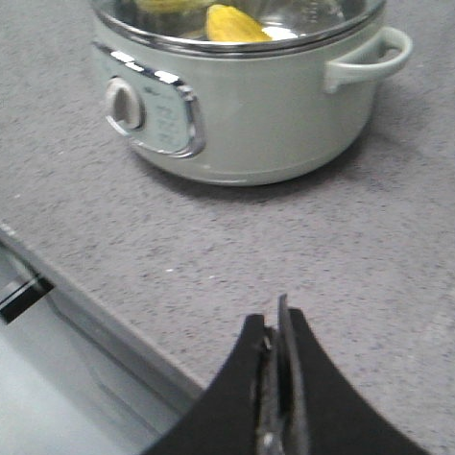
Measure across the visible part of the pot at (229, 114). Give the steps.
Real span ≈ 21.3 cm
Edge pixels: (104, 92), (373, 92)
Span in pixels = 373 - 104 = 269 px
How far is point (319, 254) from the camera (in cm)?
37.0
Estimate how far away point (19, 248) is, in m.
0.39
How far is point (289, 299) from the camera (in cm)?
34.3
